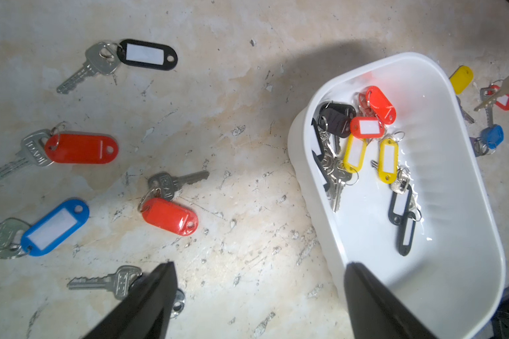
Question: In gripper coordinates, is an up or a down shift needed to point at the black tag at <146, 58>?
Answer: Up.

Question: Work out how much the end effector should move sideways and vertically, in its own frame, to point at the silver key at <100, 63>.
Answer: 5.6 in to the left; 2.5 in up.

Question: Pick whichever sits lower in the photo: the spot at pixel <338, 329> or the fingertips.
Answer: The spot at pixel <338, 329>.

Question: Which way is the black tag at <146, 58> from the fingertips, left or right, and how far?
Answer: 4.2 in to the left.

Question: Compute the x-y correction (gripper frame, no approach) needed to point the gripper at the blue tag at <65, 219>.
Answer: 6.3 in to the left; 1.5 in down.

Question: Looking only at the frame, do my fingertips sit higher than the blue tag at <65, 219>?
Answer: No.

